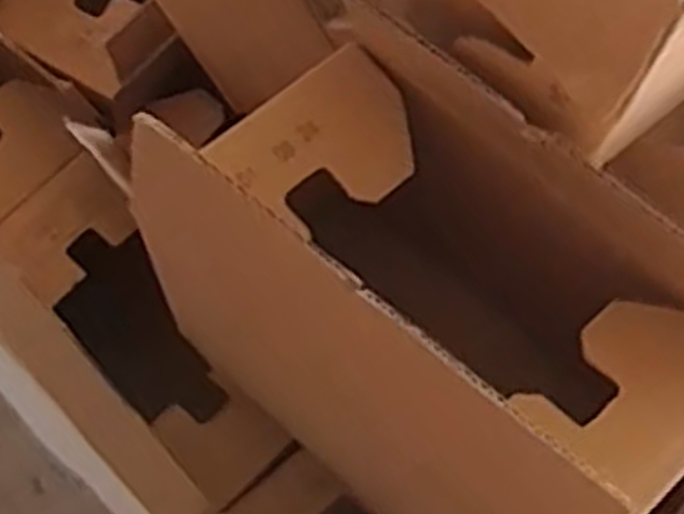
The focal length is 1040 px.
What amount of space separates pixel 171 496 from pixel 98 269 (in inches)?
6.17

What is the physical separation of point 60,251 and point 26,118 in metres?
0.095

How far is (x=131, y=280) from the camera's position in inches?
26.11

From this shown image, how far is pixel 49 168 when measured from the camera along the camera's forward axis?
2.251 feet

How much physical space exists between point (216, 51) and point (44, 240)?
0.544 ft

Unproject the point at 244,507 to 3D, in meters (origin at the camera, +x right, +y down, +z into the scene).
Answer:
(-0.057, 0.146, 0.606)

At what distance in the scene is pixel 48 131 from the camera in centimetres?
69.2

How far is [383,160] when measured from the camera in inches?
17.77

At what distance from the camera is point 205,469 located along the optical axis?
620mm

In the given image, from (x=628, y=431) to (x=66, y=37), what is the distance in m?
0.480

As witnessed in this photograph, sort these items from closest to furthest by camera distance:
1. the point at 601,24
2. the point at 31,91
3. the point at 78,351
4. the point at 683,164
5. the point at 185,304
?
the point at 601,24 → the point at 683,164 → the point at 185,304 → the point at 78,351 → the point at 31,91

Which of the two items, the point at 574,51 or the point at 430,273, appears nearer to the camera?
the point at 574,51

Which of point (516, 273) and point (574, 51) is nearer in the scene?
point (574, 51)

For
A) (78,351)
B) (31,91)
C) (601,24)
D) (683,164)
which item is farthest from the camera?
(31,91)

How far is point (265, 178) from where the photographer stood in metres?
0.451

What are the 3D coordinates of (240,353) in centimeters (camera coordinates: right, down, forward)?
(-5.0, 4.7, 51.1)

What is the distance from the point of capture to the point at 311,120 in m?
0.457

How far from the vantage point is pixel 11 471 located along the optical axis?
1477 millimetres

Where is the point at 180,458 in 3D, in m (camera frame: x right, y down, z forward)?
(-0.096, 0.120, 0.620)

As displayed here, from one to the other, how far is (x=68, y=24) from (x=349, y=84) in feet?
1.084

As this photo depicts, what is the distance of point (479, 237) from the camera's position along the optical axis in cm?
50.2

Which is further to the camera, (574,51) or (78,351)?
(78,351)

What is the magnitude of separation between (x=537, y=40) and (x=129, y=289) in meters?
0.366
